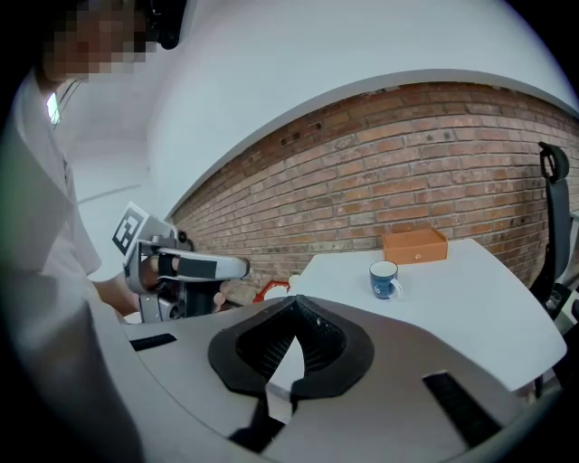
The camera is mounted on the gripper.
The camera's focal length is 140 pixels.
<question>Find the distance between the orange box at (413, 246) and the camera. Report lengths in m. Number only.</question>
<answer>0.396</answer>
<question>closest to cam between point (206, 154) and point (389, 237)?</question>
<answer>point (389, 237)</answer>
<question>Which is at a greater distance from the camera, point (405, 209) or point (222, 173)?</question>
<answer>point (222, 173)</answer>
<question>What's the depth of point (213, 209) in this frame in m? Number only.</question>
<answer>1.116</answer>
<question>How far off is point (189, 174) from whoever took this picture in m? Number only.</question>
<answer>0.882</answer>
